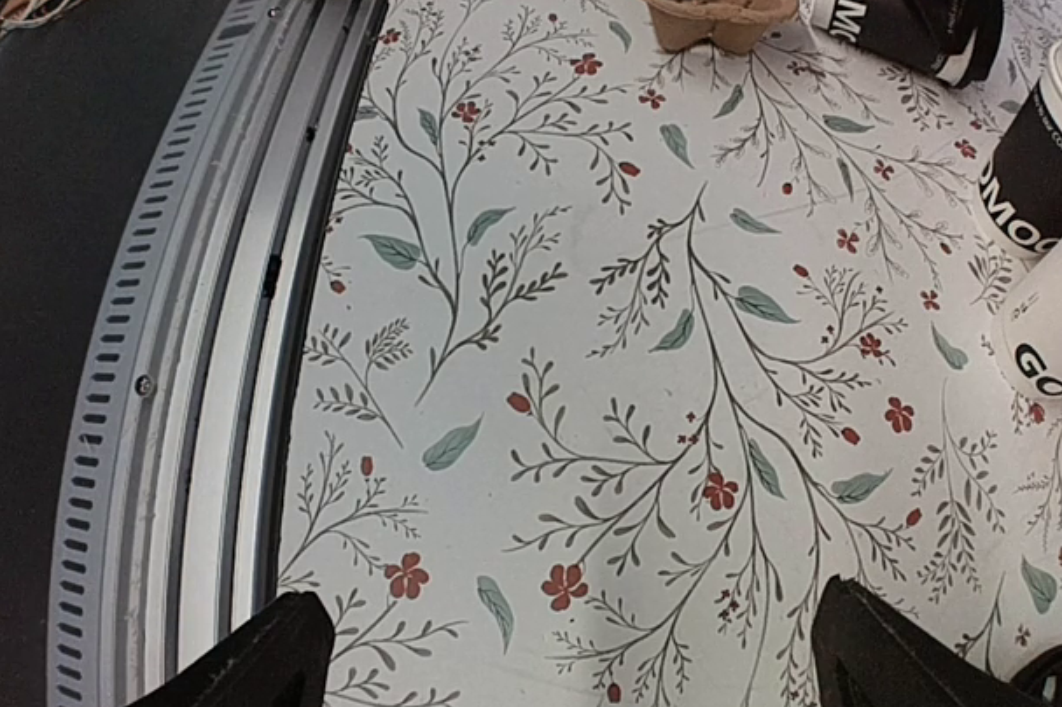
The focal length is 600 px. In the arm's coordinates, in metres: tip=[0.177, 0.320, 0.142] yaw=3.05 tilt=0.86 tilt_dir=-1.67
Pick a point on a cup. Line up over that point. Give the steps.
Cup: pixel (1054, 160)
Spot straight below the gripper: (563, 599)
Error right in the picture ≈ 0.242 m
Error up in the picture ≈ 0.167 m
Picture right, in the arm's axes = (cos(yaw), sin(yaw)) = (cos(3.05), sin(3.05)) = (-0.996, 0.091)
Picture up, in the arm's axes = (-sin(yaw), cos(yaw)) = (-0.091, -0.996)
Move = error right × picture right + error up × picture up = 0.242 × (-0.996, 0.091) + 0.167 × (-0.091, -0.996) = (-0.256, -0.144) m
Target = tip + move = (0.177, 0.320) + (-0.256, -0.144) = (-0.079, 0.176) m
Length of the move = √((-0.256)² + (-0.144)²) = 0.294 m
Lined up already (within 0.02 m)? 0.294 ≥ 0.02, so no
